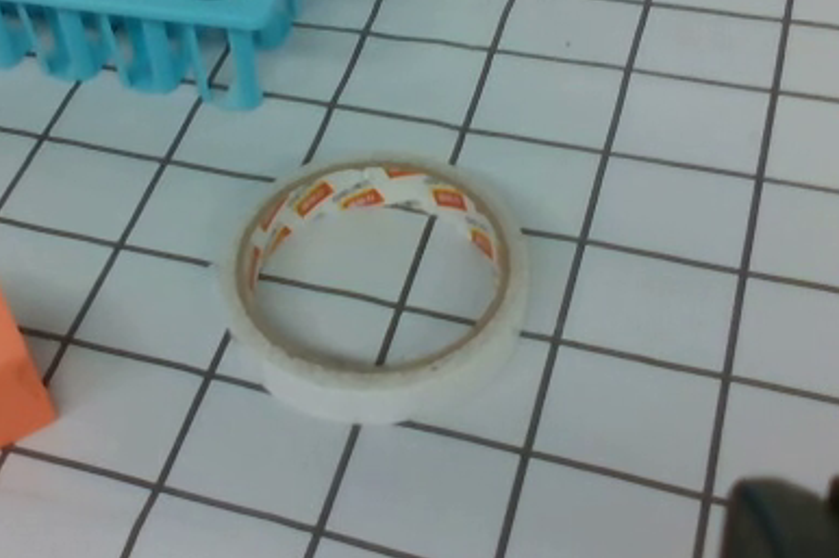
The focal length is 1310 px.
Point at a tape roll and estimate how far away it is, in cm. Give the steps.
Location: (329, 387)
Opposite edges: (222, 290), (527, 290)
Span in the image = 527 − 222 = 305 px
Real span ≈ 9.2 cm
Distance from the camera = focal length × real span / span in the image = 1310 × 9.2 / 305 = 39.5 cm
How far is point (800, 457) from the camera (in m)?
0.368
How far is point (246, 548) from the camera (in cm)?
36.3
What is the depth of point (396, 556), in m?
0.357
